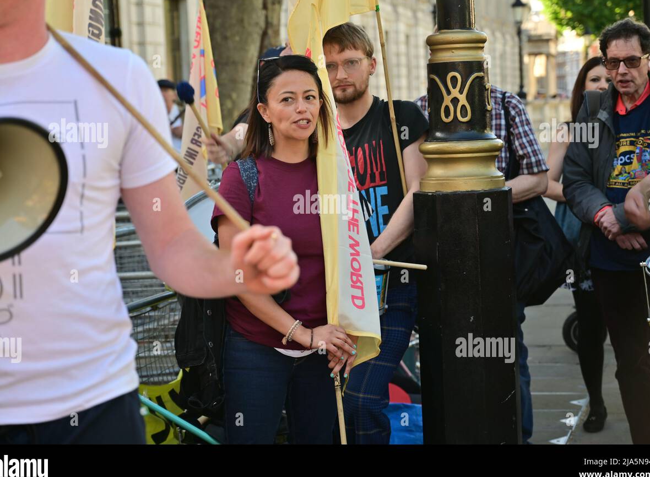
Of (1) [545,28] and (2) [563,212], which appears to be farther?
(1) [545,28]

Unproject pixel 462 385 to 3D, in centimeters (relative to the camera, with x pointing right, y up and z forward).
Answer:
(54, -58, 384)

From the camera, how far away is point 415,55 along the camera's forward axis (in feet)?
118

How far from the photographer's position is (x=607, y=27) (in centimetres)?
499

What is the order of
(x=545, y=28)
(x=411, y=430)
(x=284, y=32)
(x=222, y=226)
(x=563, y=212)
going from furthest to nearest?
(x=545, y=28) → (x=284, y=32) → (x=563, y=212) → (x=411, y=430) → (x=222, y=226)

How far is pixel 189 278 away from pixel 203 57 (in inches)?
159

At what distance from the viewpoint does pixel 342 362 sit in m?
3.63

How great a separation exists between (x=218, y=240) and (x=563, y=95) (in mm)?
69650

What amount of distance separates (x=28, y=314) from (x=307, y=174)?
6.11ft

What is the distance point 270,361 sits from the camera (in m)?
3.57

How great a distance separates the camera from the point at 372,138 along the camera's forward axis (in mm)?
4232

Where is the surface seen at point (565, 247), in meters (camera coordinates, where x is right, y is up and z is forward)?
(1.18, -0.04, 4.80)

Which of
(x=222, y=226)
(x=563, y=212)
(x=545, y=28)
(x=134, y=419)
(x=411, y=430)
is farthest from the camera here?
(x=545, y=28)

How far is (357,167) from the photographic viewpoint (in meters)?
4.23

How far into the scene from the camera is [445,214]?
3.85m

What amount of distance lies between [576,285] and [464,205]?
7.08 feet

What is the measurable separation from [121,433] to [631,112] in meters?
3.45

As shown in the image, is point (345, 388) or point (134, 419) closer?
point (134, 419)

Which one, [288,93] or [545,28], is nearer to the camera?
[288,93]

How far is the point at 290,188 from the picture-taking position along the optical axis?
3616mm

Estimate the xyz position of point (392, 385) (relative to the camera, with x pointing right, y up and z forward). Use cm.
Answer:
(37, -80, 530)

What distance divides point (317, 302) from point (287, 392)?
1.27 ft

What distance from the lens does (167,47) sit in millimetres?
19635
